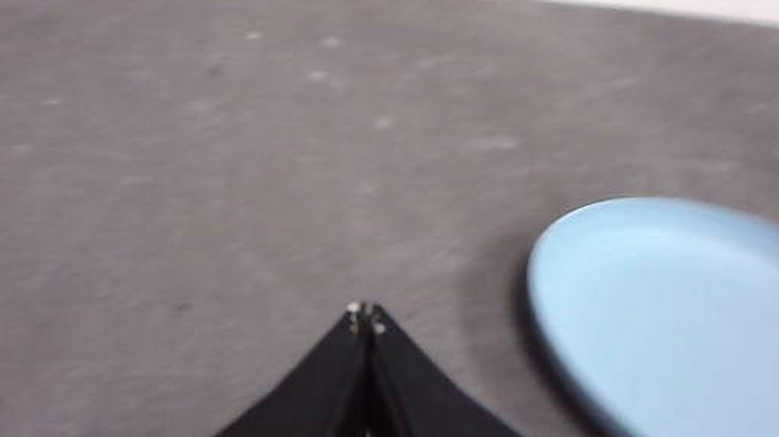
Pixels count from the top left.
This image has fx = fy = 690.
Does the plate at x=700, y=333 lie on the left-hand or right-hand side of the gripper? right
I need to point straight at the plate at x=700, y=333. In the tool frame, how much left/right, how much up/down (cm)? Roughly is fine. 16 centimetres right, 11 centimetres down
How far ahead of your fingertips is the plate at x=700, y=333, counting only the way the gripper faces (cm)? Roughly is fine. 17 centimetres
